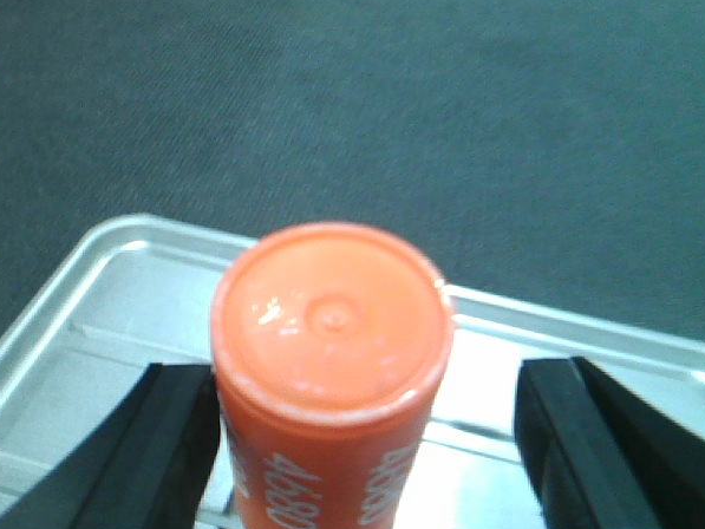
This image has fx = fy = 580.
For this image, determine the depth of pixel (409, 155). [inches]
The z-distance from the camera to pixel (409, 155) is 10.4 inches.
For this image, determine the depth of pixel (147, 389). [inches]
The z-distance from the camera to pixel (147, 389) is 3.8 inches.
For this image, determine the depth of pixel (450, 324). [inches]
The z-distance from the camera to pixel (450, 324) is 4.1 inches.
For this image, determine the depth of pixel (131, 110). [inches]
The z-distance from the camera to pixel (131, 110) is 10.5 inches.
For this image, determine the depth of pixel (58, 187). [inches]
The z-distance from the camera to pixel (58, 187) is 9.1 inches.
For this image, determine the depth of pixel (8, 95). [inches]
The z-distance from the camera to pixel (8, 95) is 10.5 inches.
